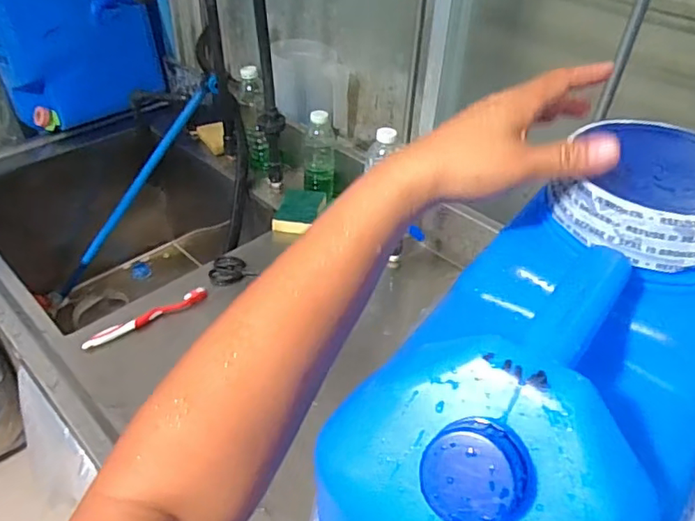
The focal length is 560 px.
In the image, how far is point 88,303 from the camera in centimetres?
130.1

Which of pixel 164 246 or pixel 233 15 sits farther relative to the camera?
pixel 164 246

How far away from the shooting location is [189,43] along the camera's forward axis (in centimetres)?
139.9

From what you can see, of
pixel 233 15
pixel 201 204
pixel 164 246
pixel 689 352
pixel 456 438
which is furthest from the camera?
pixel 201 204

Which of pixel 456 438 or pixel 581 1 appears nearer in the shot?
pixel 456 438

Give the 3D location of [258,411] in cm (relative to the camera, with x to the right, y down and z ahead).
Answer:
(-4.4, 7.5, 27.4)

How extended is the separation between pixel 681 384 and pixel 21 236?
1.285 metres

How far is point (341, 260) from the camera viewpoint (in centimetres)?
29.6

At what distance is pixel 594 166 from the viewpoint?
0.996 feet

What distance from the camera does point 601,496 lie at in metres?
0.212

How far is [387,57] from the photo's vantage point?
3.433 feet

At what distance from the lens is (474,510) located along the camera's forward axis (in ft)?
0.670

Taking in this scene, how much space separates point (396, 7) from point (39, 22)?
0.769 metres

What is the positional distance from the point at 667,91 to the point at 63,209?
1.215 meters

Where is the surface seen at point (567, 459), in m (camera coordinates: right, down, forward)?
(0.085, 0.077, 0.216)

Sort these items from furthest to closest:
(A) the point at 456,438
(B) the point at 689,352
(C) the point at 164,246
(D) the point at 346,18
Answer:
(C) the point at 164,246
(D) the point at 346,18
(B) the point at 689,352
(A) the point at 456,438

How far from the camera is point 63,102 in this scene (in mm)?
1269

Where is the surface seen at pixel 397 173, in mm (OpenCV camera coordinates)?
(27, -48, 304)

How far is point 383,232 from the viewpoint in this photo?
30.4cm

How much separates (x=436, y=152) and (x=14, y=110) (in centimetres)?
130.2

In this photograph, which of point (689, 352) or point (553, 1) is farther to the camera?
point (553, 1)

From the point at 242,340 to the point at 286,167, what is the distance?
90.3cm

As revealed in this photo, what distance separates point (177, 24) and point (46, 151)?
1.428 feet
